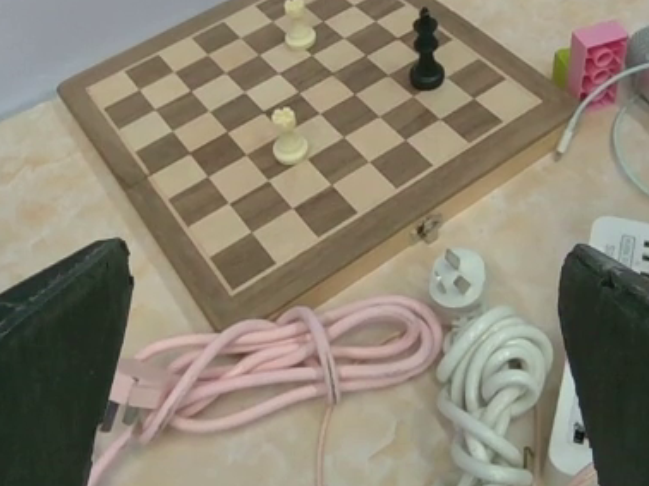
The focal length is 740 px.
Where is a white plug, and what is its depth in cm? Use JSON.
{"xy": [459, 273], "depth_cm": 40.9}
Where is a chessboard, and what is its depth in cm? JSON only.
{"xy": [272, 230], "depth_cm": 47.2}
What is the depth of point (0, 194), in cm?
55.6
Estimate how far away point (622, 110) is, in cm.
53.3
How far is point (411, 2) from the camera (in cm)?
60.9
